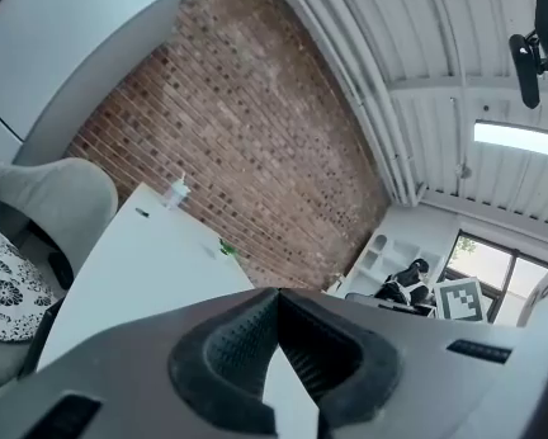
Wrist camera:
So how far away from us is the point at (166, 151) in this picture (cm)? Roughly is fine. 108 centimeters
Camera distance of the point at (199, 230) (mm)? 1044 millimeters
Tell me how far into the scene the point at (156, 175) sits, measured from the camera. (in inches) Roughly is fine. 43 inches
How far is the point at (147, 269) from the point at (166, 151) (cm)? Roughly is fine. 96 centimeters
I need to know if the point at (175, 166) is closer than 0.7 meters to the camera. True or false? false
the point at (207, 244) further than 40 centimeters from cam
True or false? true
